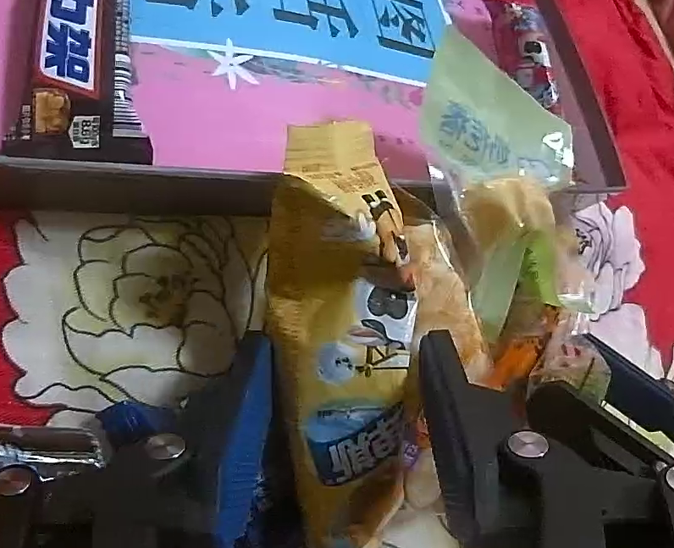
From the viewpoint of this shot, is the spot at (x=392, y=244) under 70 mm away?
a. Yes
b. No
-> b
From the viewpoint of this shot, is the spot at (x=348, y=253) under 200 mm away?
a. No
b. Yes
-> b
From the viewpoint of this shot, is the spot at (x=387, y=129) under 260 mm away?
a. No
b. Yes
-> b
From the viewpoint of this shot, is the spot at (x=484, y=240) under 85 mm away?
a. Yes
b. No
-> b
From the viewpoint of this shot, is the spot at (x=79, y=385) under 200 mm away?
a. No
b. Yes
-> b
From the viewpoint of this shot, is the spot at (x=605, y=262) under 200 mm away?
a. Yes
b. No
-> b
